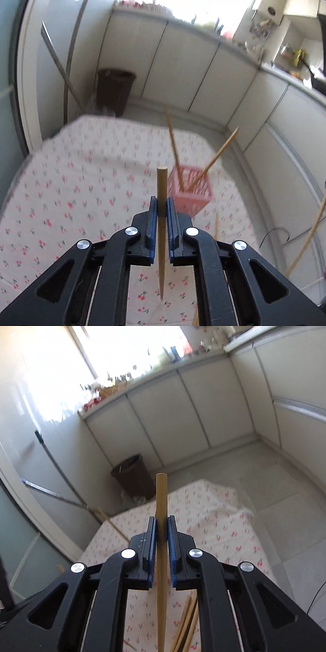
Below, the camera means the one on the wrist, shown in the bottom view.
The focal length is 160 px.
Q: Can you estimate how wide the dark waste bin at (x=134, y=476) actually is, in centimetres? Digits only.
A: 21.9
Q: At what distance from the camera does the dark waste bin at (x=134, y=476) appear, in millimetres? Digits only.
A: 1079
